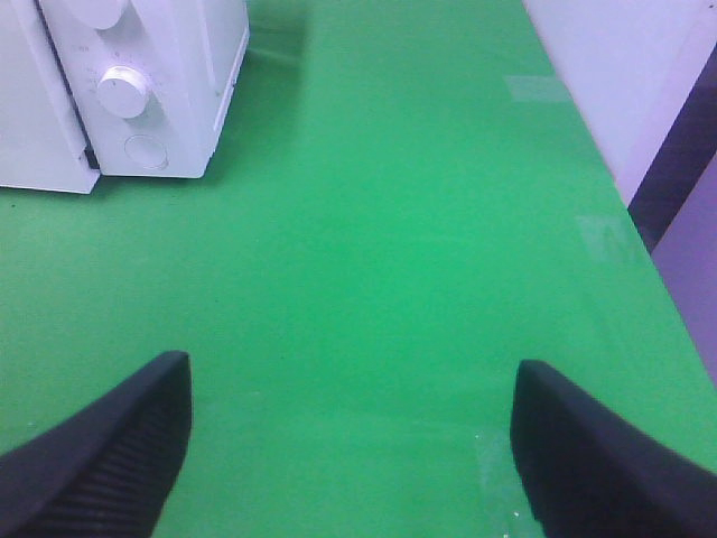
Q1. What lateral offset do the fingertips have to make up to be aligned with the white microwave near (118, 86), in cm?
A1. left by 17.5

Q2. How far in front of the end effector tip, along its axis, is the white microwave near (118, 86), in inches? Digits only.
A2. 13.5

